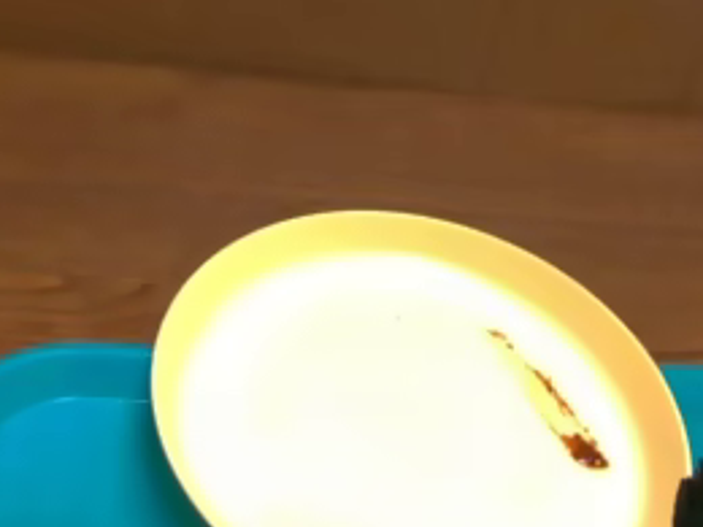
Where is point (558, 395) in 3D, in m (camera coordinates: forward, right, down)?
(0.348, 0.077, 0.049)

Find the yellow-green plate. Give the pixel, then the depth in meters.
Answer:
(398, 417), 0.335 meters

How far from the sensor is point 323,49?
1.980 feet

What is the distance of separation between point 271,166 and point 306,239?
14.2 cm

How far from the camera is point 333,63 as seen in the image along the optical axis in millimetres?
611

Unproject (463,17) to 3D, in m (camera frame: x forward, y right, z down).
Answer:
(0.594, 0.074, -0.167)

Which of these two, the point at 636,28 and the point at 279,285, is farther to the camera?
the point at 636,28

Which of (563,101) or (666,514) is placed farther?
(563,101)

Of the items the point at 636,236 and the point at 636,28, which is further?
the point at 636,28

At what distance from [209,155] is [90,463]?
0.23m

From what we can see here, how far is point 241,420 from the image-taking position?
0.32 metres

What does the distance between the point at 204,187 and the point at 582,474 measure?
0.24 meters

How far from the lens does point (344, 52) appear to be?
1.987ft

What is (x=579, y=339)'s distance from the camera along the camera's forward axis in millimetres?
358

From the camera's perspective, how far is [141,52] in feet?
1.97

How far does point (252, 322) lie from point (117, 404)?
0.197ft

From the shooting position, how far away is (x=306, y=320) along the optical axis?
356 millimetres

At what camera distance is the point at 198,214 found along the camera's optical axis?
1.461ft
